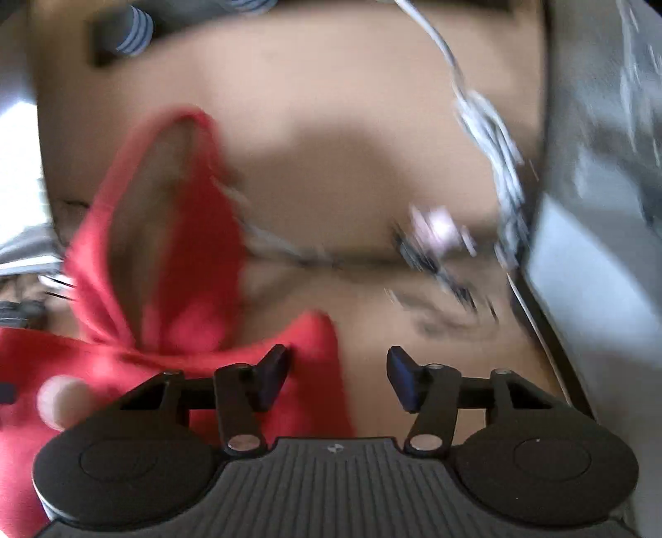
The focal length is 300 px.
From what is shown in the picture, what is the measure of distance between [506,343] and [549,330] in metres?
0.042

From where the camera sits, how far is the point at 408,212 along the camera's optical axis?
34.0 centimetres

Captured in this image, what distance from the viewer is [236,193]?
345 millimetres

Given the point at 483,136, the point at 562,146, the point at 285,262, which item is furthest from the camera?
the point at 285,262

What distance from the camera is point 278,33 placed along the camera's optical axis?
0.239m

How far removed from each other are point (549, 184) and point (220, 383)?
0.281 m

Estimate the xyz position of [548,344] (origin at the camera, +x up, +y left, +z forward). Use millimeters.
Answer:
(-53, -183, 212)

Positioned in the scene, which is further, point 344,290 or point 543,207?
point 344,290

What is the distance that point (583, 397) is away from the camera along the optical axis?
152mm

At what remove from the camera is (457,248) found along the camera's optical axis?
31.9 cm

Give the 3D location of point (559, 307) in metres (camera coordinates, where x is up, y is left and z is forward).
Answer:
(-0.023, -0.189, 0.206)

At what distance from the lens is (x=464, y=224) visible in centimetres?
33.6

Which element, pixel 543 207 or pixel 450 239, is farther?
pixel 450 239

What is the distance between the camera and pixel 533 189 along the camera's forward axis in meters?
0.241

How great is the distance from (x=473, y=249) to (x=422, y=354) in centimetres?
14.9

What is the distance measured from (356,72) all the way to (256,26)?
0.115m

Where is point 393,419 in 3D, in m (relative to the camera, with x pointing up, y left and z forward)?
(-0.098, -0.046, 0.204)

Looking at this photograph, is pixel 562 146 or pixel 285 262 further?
pixel 285 262

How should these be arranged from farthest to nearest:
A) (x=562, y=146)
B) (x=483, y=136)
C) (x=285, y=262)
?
(x=285, y=262) → (x=483, y=136) → (x=562, y=146)

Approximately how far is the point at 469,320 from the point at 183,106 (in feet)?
1.236

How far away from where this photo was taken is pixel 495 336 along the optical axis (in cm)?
24.9

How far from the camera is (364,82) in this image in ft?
0.870

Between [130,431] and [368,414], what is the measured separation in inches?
7.29
